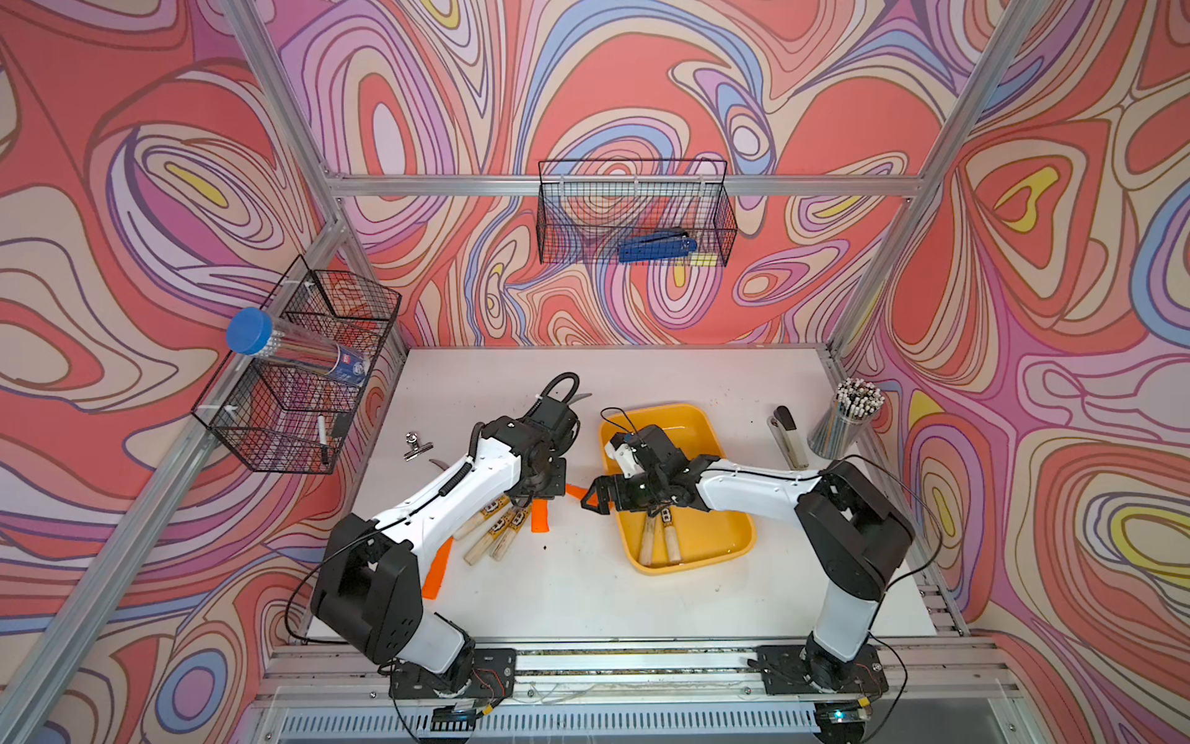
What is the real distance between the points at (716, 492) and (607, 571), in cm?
33.5
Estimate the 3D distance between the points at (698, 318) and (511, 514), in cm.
68.9
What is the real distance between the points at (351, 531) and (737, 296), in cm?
100.1
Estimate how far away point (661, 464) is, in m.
0.728
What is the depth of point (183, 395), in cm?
59.6
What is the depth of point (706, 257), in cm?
85.4
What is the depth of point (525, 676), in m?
0.758
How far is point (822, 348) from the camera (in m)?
1.267
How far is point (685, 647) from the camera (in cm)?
78.1
